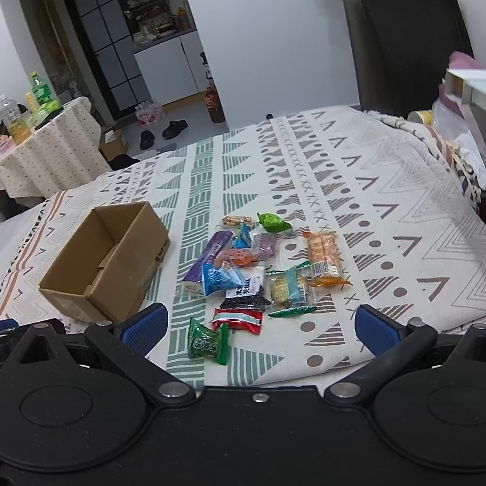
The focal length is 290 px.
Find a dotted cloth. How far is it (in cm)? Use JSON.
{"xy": [60, 157], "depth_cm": 92.6}
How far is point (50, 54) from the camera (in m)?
2.194
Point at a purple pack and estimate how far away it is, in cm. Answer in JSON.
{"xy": [192, 282], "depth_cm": 40.6}
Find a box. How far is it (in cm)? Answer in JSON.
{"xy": [123, 264], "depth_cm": 39.1}
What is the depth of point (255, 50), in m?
1.406
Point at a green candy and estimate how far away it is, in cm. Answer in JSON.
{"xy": [209, 344], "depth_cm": 33.2}
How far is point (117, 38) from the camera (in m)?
2.455
